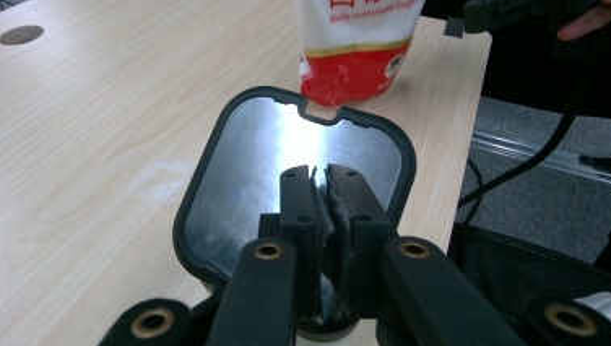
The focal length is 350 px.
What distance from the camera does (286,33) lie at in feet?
1.37

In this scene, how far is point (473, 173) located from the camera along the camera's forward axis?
3.549 feet

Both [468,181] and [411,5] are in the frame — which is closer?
[411,5]

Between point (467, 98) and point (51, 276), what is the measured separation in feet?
1.19

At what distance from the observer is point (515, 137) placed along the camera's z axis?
1155 millimetres

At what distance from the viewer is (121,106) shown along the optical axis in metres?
0.32

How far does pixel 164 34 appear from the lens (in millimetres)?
412

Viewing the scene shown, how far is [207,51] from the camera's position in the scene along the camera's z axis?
38.8 centimetres

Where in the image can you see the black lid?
[238,189]

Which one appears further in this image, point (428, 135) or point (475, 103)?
point (475, 103)

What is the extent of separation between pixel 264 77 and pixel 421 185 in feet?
0.62

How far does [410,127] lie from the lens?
0.31m

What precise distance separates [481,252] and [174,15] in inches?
18.30

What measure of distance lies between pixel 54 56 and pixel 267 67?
0.788 ft

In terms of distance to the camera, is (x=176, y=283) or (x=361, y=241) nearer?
(x=361, y=241)

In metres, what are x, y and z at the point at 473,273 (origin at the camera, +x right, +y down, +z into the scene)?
(0.172, 0.103, 0.368)

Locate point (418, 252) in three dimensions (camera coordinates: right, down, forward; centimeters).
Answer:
(2.4, 1.7, 7.7)

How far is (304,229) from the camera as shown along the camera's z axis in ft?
0.27

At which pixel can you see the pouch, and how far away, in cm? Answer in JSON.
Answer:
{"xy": [358, 30], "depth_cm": 26.7}
